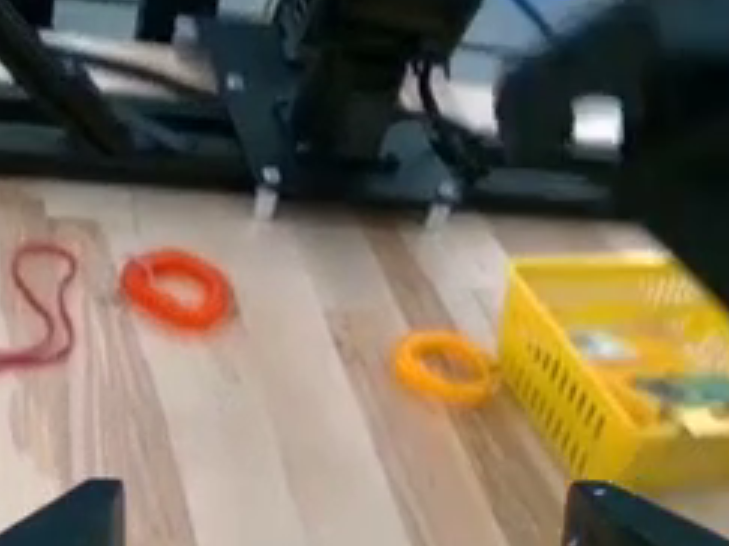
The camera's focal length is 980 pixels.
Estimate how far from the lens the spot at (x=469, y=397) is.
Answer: Roughly 46.5 cm.
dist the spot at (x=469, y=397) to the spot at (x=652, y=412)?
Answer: Roughly 8.4 cm.
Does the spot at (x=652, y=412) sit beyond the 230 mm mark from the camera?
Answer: Yes.
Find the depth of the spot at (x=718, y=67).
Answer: Roughly 23.1 cm.
